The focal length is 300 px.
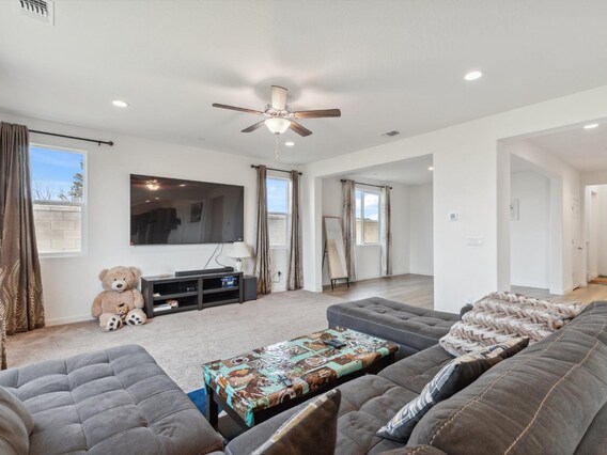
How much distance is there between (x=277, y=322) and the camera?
406cm

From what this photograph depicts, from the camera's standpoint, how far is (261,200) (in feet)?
18.9

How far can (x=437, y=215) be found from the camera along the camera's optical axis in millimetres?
4149

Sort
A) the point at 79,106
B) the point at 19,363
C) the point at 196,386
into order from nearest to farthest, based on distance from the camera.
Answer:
the point at 196,386 < the point at 19,363 < the point at 79,106

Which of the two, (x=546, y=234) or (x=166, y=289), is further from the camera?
(x=546, y=234)

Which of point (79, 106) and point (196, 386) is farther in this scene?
point (79, 106)

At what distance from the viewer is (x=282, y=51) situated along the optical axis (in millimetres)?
2407

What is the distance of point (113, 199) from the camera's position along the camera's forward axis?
4452 mm

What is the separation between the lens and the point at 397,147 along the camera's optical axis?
4.71m

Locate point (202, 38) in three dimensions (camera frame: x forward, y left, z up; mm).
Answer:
(2267, 747, 1399)

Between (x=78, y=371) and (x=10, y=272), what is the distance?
9.51 ft

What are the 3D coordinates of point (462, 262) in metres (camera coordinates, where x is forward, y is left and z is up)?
(3.87, -2.04, -0.45)

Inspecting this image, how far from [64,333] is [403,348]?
3.87 m

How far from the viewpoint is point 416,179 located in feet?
26.3

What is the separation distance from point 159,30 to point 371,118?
2.45 m

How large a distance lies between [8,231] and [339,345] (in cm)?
404

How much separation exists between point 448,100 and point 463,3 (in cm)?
149

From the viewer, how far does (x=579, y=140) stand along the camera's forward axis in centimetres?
442

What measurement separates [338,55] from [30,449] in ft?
9.34

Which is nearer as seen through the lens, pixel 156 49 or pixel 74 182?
pixel 156 49

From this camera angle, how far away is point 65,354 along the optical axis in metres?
3.07

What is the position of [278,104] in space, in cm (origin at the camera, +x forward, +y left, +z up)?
(300, 25, 122)

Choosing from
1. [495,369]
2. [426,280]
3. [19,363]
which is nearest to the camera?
[495,369]
